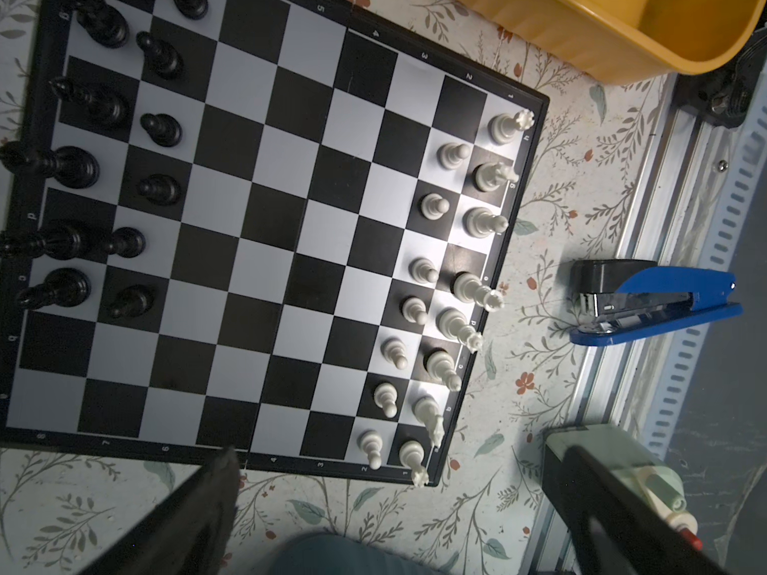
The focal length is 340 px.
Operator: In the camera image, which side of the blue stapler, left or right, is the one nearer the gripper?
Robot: left
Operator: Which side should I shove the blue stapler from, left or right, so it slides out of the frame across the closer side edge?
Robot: left
